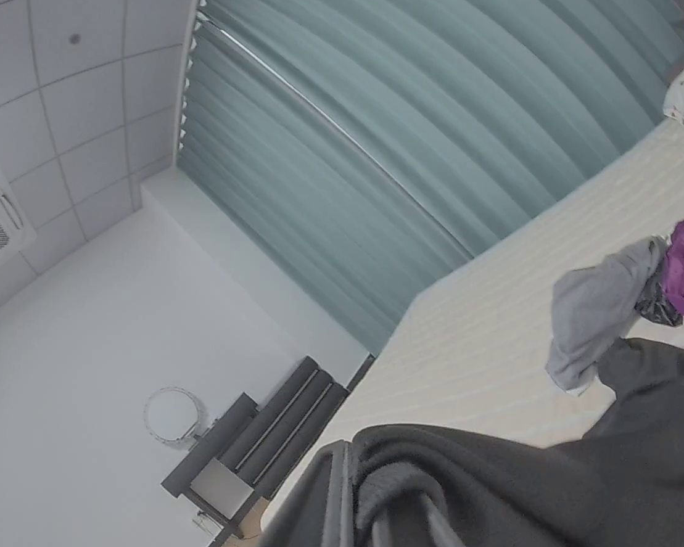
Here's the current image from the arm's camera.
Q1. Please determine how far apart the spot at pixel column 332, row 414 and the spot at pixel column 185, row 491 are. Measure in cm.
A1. approximately 139 centimeters

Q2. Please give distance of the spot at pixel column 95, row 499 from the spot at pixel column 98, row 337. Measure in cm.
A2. approximately 144 centimeters

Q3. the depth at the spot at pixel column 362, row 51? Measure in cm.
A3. approximately 147 centimeters

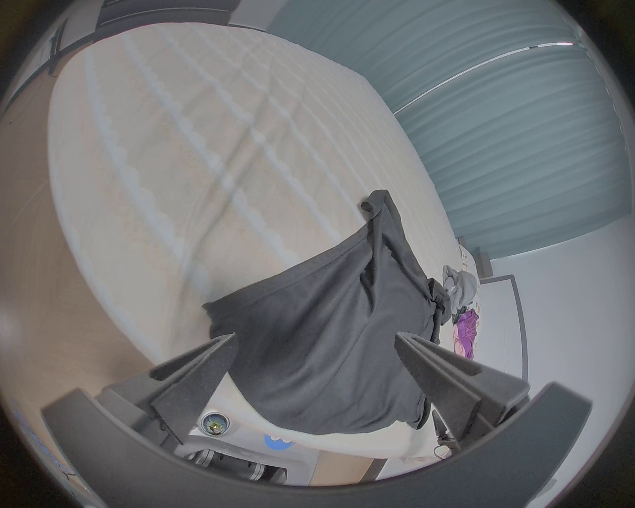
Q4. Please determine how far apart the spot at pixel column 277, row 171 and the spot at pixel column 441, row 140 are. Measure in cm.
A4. approximately 155 centimeters

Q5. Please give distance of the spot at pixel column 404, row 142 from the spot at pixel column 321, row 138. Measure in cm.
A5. approximately 80 centimeters

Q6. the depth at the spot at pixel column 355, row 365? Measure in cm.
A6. approximately 20 centimeters

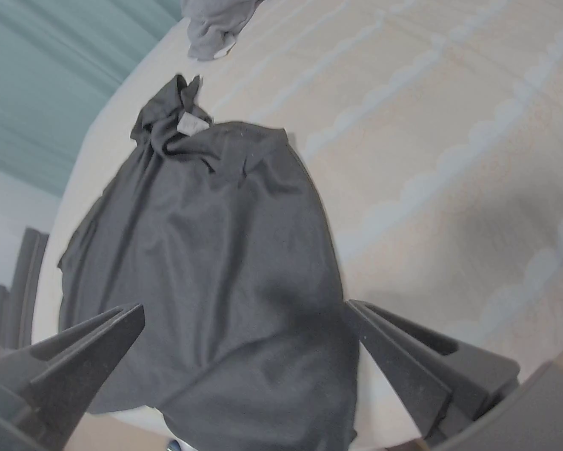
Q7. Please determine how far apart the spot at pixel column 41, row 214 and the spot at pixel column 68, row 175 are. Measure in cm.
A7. approximately 55 centimeters

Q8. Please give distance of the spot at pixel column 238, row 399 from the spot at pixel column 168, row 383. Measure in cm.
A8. approximately 8 centimeters

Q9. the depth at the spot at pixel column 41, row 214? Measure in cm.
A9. approximately 144 centimeters

